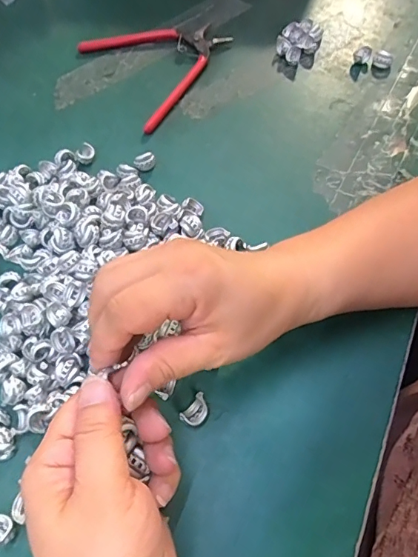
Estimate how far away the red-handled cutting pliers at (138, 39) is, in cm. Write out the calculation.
Edge pixels: (231, 36), (146, 134)
Physical span across the line of sight ≈ 12.6 cm
Apparent span = √((231 − 146)² + (134 − 36)²) = 130 px
Focal length ≈ 440 px
Distance = focal length × physical span ÷ apparent span = 440 × 12.6 ÷ 130 = 42.6 cm
